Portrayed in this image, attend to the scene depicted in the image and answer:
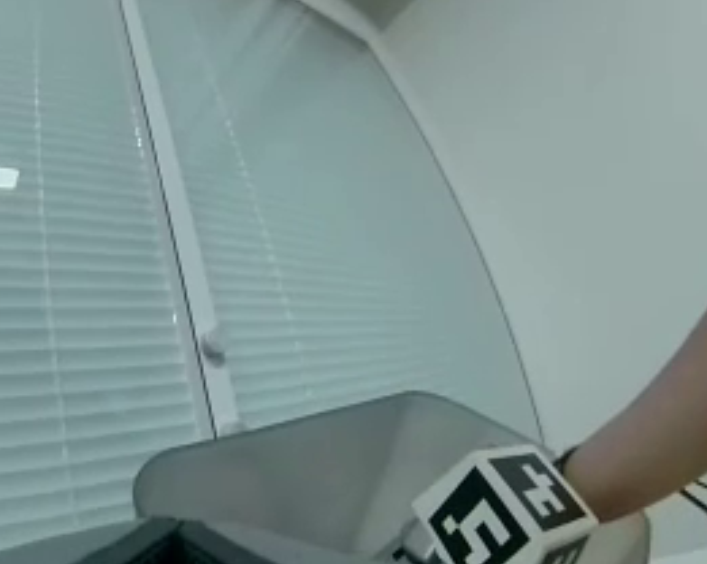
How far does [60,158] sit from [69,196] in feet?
0.20

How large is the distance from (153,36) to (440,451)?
81.8cm

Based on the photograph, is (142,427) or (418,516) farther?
(142,427)

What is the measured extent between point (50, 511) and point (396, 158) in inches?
45.16

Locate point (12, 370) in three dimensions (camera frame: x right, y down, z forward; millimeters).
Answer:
(-308, 80, 281)

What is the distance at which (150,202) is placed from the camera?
1.625ft

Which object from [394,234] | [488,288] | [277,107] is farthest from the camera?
[488,288]

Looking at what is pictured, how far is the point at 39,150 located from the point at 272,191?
0.39 m

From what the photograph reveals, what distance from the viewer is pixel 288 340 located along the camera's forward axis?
57.8 cm

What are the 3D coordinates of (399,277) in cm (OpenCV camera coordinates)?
(9.5, -0.9, 89.9)

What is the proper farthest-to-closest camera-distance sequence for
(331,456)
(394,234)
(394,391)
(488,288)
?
(488,288) → (394,234) → (394,391) → (331,456)

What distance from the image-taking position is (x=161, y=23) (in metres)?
0.70

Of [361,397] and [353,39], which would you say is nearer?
[361,397]

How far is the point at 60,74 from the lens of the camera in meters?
0.47

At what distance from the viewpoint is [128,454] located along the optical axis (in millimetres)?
342

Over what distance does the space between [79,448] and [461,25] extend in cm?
182.0

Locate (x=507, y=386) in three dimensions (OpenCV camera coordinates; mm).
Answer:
(419, 264, 1132)

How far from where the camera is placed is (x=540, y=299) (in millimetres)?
1267

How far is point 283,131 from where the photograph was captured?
32.22 inches

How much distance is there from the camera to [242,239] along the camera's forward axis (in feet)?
1.95

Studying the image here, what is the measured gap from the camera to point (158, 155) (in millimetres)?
522

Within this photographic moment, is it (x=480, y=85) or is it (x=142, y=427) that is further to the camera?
(x=480, y=85)

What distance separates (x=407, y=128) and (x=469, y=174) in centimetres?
25.5
